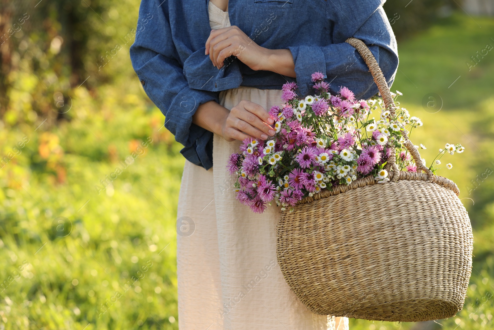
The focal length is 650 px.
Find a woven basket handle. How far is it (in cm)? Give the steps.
Pixel: (388, 107)
Endpoints: (359, 39), (429, 180)
Apparent size = √((429 - 359)² + (180 - 39)²) = 157 px
Actual size ≈ 34.0 cm
Distance = focal length × actual size / apparent size = 650 × 34.0 / 157 = 140.8 cm
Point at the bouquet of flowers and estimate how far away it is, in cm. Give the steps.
Pixel: (323, 147)
Endpoints: (231, 173), (420, 122)
Apparent size = √((420 - 231)² + (173 - 122)²) = 196 px
Actual size ≈ 42.2 cm
Distance = focal length × actual size / apparent size = 650 × 42.2 / 196 = 139.9 cm
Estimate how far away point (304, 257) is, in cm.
136.1
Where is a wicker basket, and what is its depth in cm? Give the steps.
Pixel: (379, 242)
Endpoints: (286, 281), (464, 208)
Apparent size = √((464 - 286)² + (281 - 208)²) = 192 px
Actual size ≈ 39.1 cm
Distance = focal length × actual size / apparent size = 650 × 39.1 / 192 = 132.4 cm
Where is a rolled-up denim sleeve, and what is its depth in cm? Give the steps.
Pixel: (349, 57)
Endpoints: (297, 75), (395, 42)
Apparent size = √((395 - 297)² + (75 - 42)²) = 103 px
Actual size ≈ 23.5 cm
Distance = focal length × actual size / apparent size = 650 × 23.5 / 103 = 148.3 cm
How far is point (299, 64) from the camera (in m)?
1.432
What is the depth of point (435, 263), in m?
1.296
